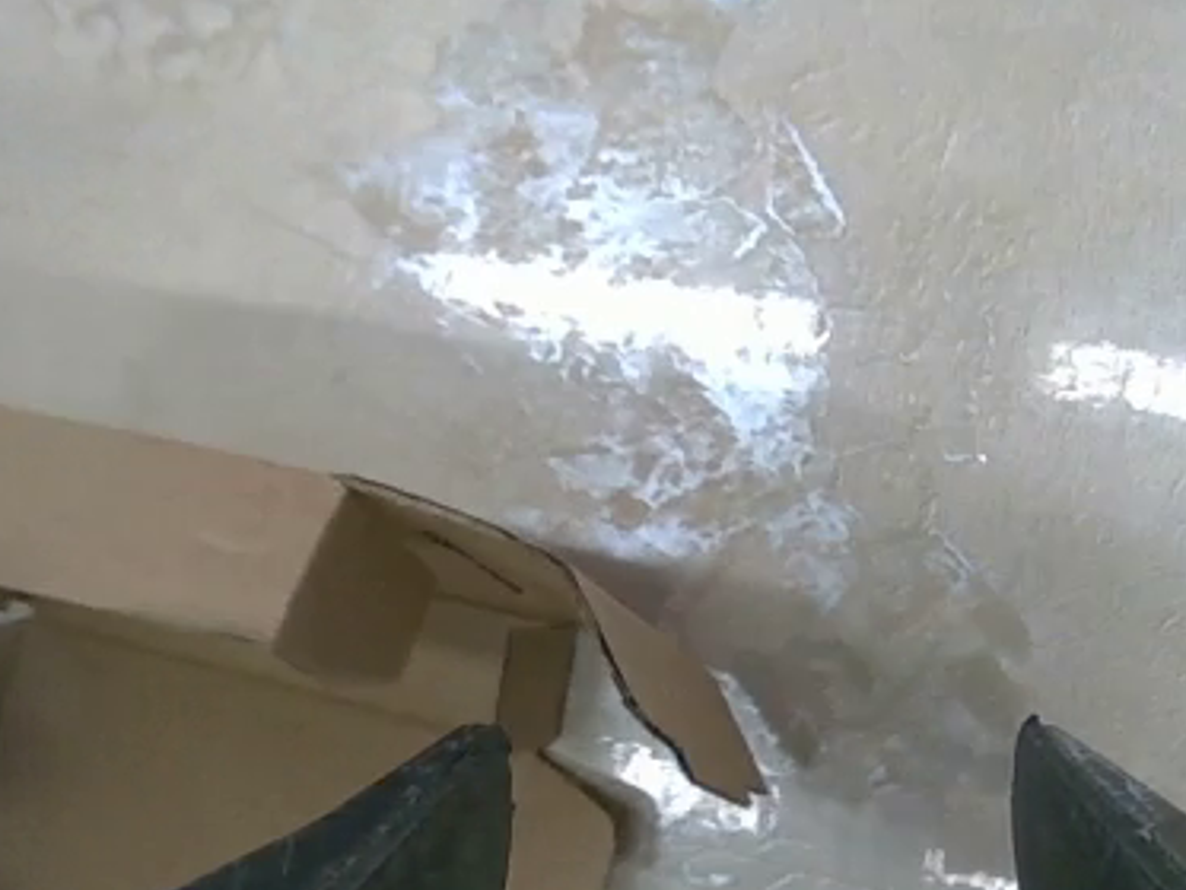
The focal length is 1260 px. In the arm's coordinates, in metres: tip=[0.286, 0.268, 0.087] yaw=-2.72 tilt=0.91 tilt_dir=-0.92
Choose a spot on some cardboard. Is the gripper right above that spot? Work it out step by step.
Cardboard: at (46, 773)
Going straight down, the gripper lands at: (878, 704)
Error right in the picture ~ -0.178 m
Error up in the picture ~ -0.018 m
Picture right, in the arm's axes = (cos(yaw), sin(yaw)) = (cos(-2.72), sin(-2.72)) = (-0.912, -0.409)
Picture up, in the arm's axes = (-sin(yaw), cos(yaw)) = (0.409, -0.912)
Move = error right * picture right + error up * picture up = -0.178 * (-0.912, -0.409) + (-0.018) * (0.409, -0.912) = (0.155, 0.089) m
New position = tip + move = (0.286, 0.268) + (0.155, 0.089) = (0.441, 0.357) m
Distance to move = sqrt(0.155**2 + 0.089**2) = 0.179 m
Lined up (within 0.02 m)? 0.179 >= 0.02, so no
